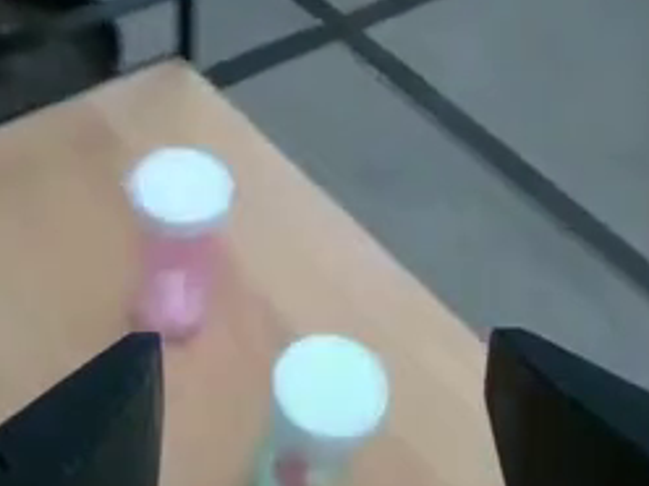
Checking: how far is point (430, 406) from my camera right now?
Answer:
264mm
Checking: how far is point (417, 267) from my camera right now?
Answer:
1620mm
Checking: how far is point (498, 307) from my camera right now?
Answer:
1596mm
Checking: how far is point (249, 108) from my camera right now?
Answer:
1821mm
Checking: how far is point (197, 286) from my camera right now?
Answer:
252mm
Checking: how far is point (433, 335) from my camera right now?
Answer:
281mm
